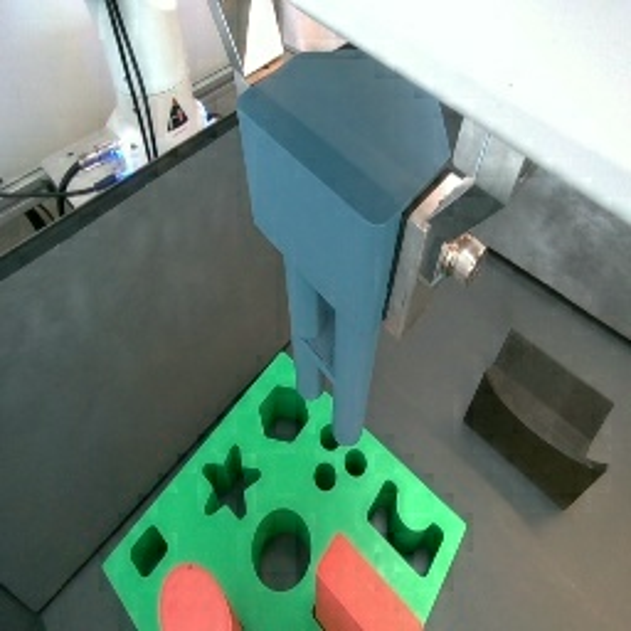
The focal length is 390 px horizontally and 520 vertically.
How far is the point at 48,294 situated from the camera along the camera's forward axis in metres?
0.360

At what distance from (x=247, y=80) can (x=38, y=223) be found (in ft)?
2.086

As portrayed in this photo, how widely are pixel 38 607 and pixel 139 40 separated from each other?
499mm

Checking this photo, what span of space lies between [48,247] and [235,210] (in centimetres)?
19.6

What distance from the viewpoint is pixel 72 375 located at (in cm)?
37.2

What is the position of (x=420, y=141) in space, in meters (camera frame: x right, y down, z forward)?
(0.038, -0.045, 0.131)

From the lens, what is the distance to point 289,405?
44.0 centimetres

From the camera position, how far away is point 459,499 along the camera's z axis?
409mm

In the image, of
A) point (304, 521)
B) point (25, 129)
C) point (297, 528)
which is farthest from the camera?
point (25, 129)

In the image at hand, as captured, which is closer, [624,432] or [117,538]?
[117,538]

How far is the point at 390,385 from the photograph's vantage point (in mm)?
479

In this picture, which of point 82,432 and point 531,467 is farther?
point 531,467

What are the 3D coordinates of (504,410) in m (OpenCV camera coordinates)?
(0.205, 0.072, 0.402)

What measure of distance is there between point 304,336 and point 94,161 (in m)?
0.553

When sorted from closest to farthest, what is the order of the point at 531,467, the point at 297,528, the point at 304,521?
the point at 304,521
the point at 297,528
the point at 531,467

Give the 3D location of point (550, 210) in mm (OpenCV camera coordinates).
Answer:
(350, -116, 551)

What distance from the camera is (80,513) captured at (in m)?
0.375

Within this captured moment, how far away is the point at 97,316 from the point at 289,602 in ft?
0.896

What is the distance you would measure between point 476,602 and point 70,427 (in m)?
0.409

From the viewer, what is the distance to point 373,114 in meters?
0.134

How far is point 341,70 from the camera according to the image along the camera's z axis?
0.143 meters

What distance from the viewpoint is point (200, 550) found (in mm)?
337

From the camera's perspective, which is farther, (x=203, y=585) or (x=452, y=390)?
(x=452, y=390)
